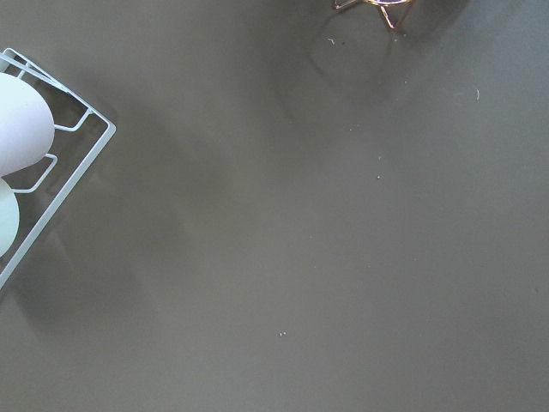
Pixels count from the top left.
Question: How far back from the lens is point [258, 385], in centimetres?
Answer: approx. 38.3 centimetres

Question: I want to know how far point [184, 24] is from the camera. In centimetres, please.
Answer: approx. 38.9 centimetres

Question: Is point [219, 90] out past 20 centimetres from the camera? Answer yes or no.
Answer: yes

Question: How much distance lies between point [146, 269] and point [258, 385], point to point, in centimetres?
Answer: approx. 15.6 centimetres

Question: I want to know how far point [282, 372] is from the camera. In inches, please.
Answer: approx. 15.0 inches

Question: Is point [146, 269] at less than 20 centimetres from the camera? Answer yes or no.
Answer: no

